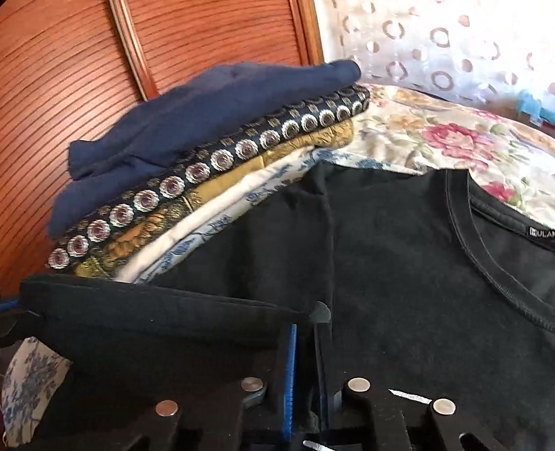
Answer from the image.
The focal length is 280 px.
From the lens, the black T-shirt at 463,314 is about 11.4 cm away.
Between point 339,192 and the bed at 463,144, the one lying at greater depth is the bed at 463,144.
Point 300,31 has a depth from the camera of 96.6 cm.
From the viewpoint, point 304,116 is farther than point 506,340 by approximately 13.3 cm.
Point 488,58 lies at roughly 108.2 cm from the camera.
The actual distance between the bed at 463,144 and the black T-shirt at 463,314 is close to 86.2 cm.
